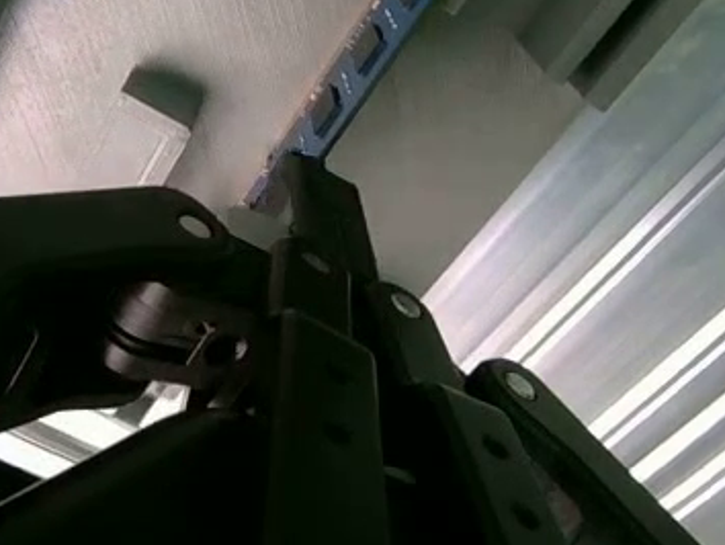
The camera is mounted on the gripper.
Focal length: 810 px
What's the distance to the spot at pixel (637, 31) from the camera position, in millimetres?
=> It's 153 mm away.
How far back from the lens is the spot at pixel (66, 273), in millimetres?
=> The camera is 94 mm from the spot at pixel (66, 273).
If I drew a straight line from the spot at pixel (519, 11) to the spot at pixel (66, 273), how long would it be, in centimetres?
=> Just about 11.7 cm.
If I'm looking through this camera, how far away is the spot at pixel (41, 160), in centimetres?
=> Roughly 18.3 cm from the viewpoint.
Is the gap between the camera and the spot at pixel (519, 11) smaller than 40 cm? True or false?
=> true
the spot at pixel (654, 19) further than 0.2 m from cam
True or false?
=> false
